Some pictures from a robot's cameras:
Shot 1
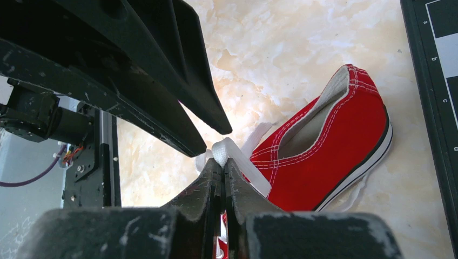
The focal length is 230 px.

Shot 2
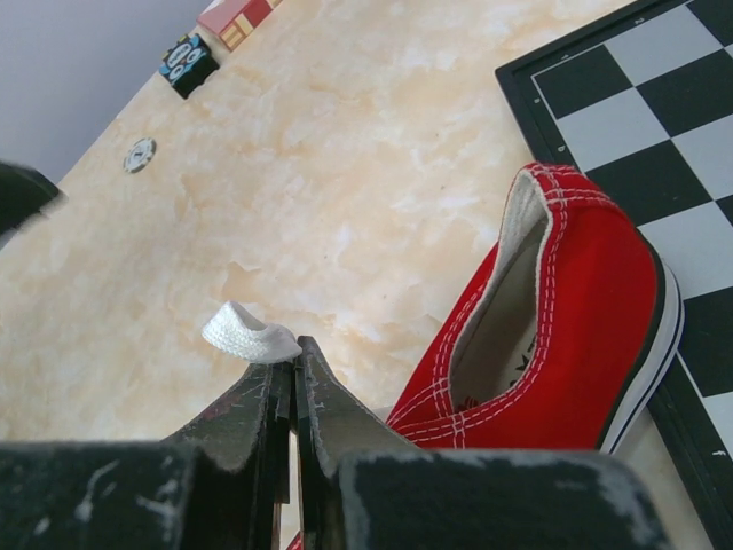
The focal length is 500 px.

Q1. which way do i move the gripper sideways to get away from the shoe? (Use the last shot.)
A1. Left

